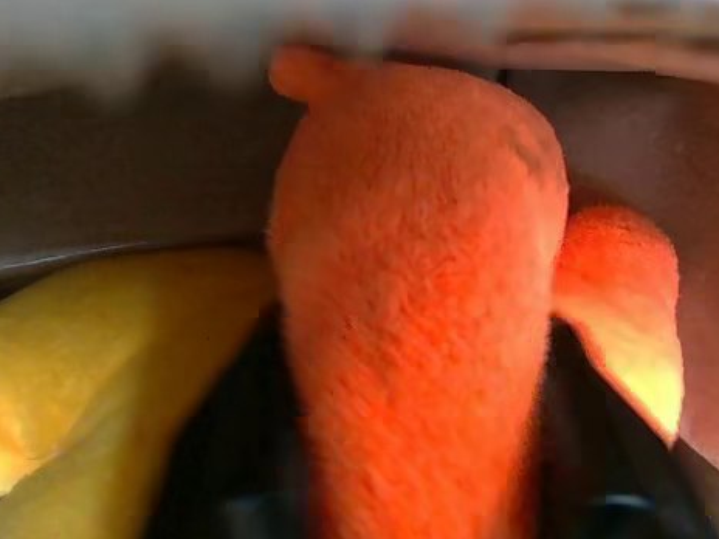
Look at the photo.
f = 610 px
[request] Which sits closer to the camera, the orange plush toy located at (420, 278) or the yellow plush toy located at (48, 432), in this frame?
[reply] orange plush toy
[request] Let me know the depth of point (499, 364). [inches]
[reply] 2.5
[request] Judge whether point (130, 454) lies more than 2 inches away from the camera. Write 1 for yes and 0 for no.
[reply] 1
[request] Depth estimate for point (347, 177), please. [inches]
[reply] 2.9
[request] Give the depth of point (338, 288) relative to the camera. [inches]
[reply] 2.7
